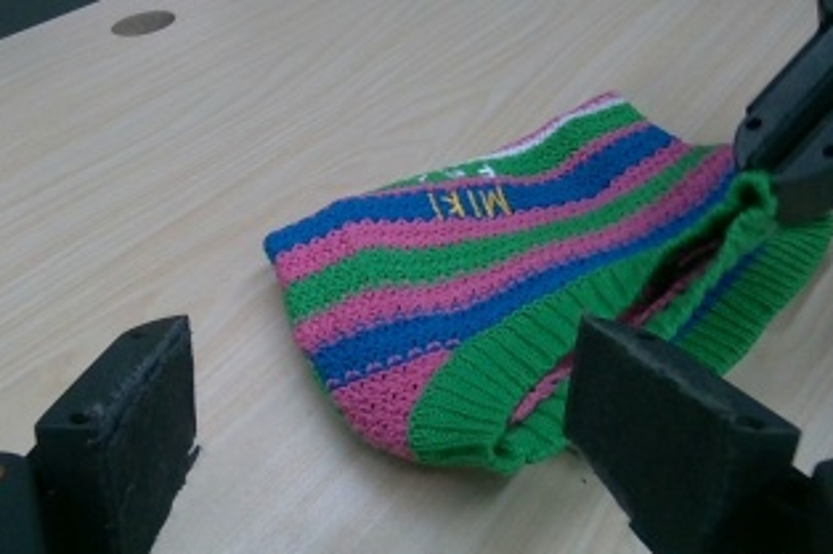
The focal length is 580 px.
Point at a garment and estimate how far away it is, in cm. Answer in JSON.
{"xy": [460, 266], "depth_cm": 19.9}
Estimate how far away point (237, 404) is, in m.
0.192
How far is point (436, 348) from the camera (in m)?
0.175
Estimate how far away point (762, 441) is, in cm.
6.6
